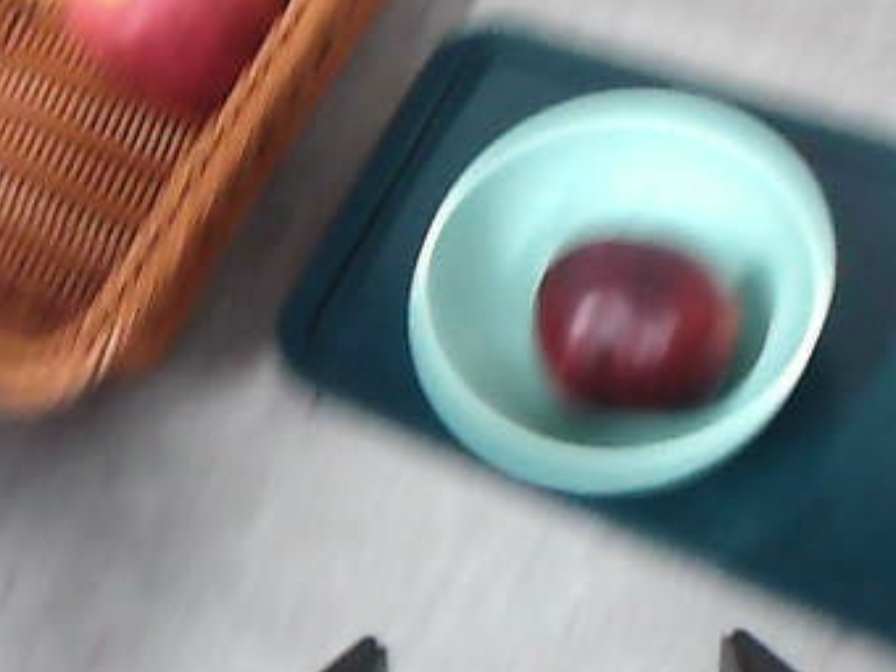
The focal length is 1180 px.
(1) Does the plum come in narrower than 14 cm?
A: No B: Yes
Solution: B: Yes
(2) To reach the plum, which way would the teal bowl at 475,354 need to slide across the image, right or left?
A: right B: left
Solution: A: right
